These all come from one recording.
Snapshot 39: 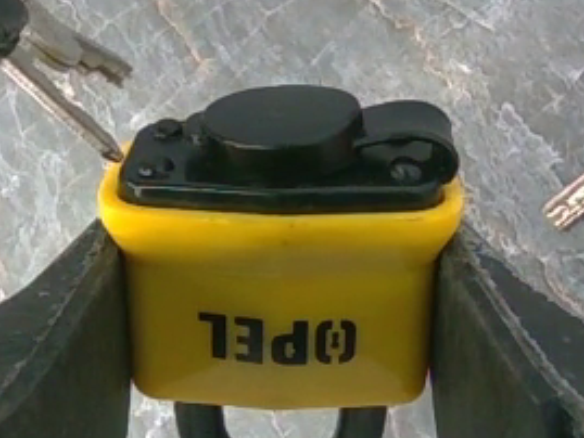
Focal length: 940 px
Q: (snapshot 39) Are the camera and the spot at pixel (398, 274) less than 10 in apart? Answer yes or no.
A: yes
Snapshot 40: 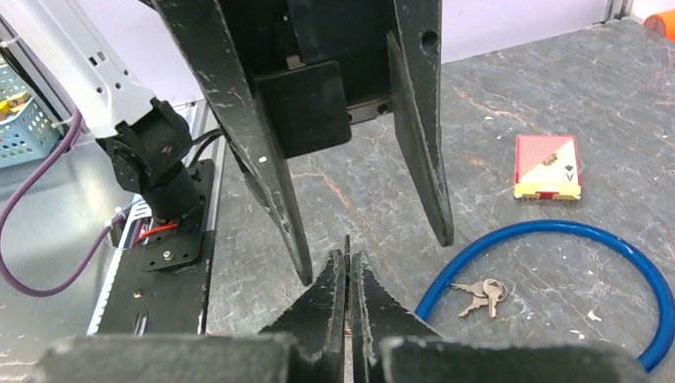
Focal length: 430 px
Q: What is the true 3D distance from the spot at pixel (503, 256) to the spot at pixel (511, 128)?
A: The spot at pixel (511, 128) lies at a distance from the spot at pixel (503, 256) of about 8.5 in.
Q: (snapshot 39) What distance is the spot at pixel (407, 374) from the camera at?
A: Looking through the camera, the spot at pixel (407, 374) is about 5.3 in away.
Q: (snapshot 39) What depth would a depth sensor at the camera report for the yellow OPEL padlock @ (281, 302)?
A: In camera coordinates, the yellow OPEL padlock @ (281, 302) has a depth of 5.1 in.
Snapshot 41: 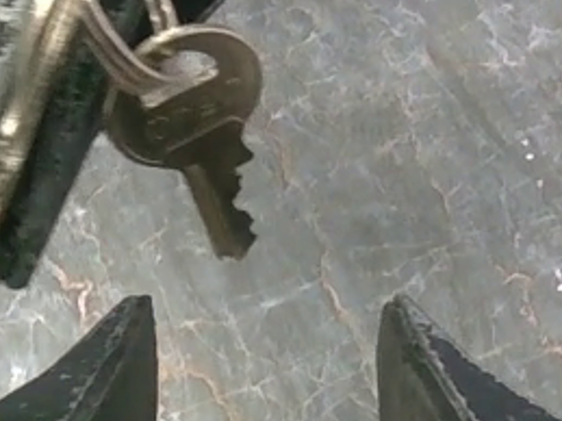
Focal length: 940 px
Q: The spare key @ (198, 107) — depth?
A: The range from the camera to the spare key @ (198, 107) is 3.9 in.
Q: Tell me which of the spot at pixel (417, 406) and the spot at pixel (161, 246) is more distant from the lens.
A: Of the spot at pixel (417, 406) and the spot at pixel (161, 246), the camera is farther from the spot at pixel (161, 246).
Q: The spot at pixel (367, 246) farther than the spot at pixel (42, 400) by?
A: Seen from the camera, the spot at pixel (367, 246) lies further off than the spot at pixel (42, 400) by about 10.1 in.
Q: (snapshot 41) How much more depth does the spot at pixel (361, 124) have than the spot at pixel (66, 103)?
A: How much farther the spot at pixel (361, 124) is than the spot at pixel (66, 103) from the camera: 11.4 in.
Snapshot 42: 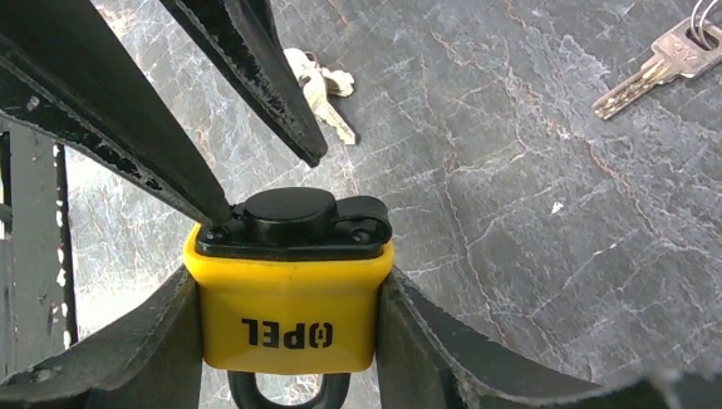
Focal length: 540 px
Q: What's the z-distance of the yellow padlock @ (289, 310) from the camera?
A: The yellow padlock @ (289, 310) is at a depth of 5.0 in.
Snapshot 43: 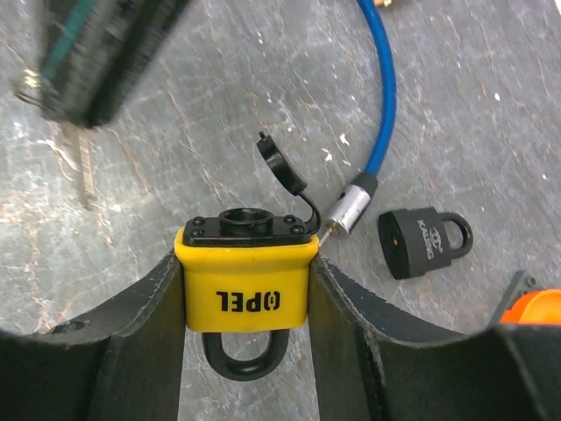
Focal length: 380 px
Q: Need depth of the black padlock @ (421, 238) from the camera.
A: Along the camera's viewing axis, the black padlock @ (421, 238) is 12.4 in out.
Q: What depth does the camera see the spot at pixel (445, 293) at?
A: The spot at pixel (445, 293) sits 13.5 in from the camera.
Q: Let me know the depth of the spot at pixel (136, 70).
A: Measured from the camera, the spot at pixel (136, 70) is 3.2 in away.
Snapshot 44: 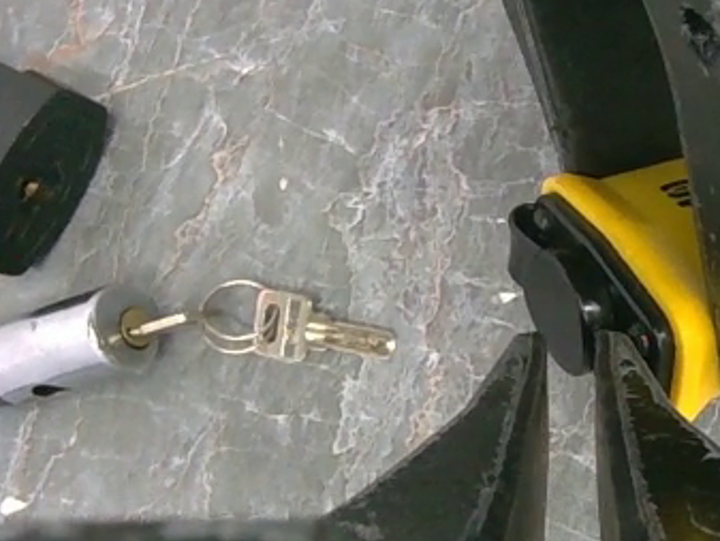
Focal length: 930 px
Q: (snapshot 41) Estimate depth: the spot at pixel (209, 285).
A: From where the picture was taken, the spot at pixel (209, 285) is about 13.7 in away.
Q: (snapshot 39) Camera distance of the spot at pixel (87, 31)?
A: Seen from the camera, the spot at pixel (87, 31) lies at a depth of 11.0 in.
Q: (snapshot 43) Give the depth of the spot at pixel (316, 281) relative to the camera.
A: The depth of the spot at pixel (316, 281) is 4.7 in.
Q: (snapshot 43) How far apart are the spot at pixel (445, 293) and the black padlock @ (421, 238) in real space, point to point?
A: Between the spot at pixel (445, 293) and the black padlock @ (421, 238), the distance is 2.6 in.
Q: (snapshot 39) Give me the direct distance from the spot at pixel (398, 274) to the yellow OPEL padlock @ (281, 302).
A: A string stretched from the spot at pixel (398, 274) to the yellow OPEL padlock @ (281, 302) would measure 0.6 in.
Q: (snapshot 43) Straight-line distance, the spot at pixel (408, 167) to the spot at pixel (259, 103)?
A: distance from the spot at pixel (408, 167) to the spot at pixel (259, 103) is roughly 6.0 in
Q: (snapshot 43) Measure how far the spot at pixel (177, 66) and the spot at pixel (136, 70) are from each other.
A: As the crow flies, the spot at pixel (177, 66) to the spot at pixel (136, 70) is 10.0 in.
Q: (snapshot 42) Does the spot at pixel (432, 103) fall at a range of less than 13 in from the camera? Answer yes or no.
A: yes
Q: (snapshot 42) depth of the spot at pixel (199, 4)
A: The camera depth at the spot at pixel (199, 4) is 3.4 in.
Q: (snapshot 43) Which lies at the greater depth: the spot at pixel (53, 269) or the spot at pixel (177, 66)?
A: For the spot at pixel (53, 269) versus the spot at pixel (177, 66), the deeper object is the spot at pixel (177, 66).
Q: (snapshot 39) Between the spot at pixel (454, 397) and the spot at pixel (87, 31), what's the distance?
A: As the crow flies, the spot at pixel (454, 397) to the spot at pixel (87, 31) is 7.8 in.
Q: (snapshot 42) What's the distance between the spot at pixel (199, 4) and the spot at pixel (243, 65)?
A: Measured point to point, the spot at pixel (199, 4) and the spot at pixel (243, 65) are 0.6 in apart.
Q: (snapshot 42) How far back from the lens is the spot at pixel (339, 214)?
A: The distance between the camera and the spot at pixel (339, 214) comes out to 5.1 in.
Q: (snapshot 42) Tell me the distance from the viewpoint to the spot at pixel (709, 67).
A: The distance between the camera and the spot at pixel (709, 67) comes out to 7.0 in.
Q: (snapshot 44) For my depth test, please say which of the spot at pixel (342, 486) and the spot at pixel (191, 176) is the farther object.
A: Between the spot at pixel (342, 486) and the spot at pixel (191, 176), the greater distance from the camera belongs to the spot at pixel (191, 176).
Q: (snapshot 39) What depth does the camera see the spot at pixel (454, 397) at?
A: The distance between the lens and the spot at pixel (454, 397) is 4.6 in.
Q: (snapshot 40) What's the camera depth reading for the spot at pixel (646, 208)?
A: The spot at pixel (646, 208) appears at a camera distance of 16.5 in.
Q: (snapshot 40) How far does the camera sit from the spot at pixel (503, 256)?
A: The spot at pixel (503, 256) has a depth from the camera of 16.3 in.
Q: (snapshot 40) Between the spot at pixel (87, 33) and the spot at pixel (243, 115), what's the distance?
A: In the real scene, the spot at pixel (87, 33) and the spot at pixel (243, 115) are separated by 13.4 in, point to point.
